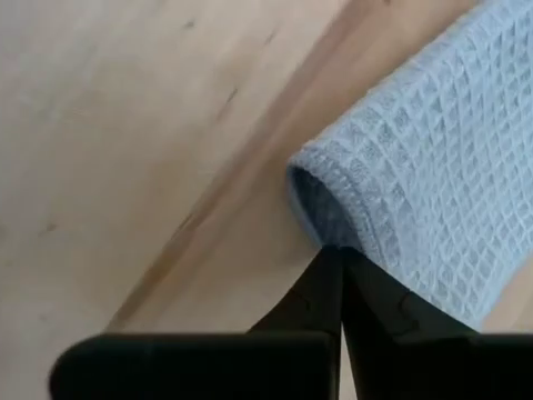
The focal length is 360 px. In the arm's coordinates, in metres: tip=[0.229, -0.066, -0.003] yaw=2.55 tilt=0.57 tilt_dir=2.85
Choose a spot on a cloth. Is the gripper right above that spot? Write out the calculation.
Cloth: at (439, 179)
Where the gripper would land: (324, 258)
Error right in the image ≈ 0.040 m
Error up in the image ≈ 0.025 m
Image right, in the arm's axes = (cos(yaw), sin(yaw)) = (cos(2.55), sin(2.55)) = (-0.830, 0.558)
Image up, in the arm's axes = (-sin(yaw), cos(yaw)) = (-0.558, -0.830)
Move = error right × image right + error up × image up = 0.040 × (-0.830, 0.558) + 0.025 × (-0.558, -0.830) = (-0.047, 0.002) m
Target = tip + move = (0.229, -0.066) + (-0.047, 0.002) = (0.182, -0.064) m
Length of the move = √((-0.047)² + 0.002²) = 0.047 m
Lined up (within 0.02 m)? 0.047 ≥ 0.02, so no
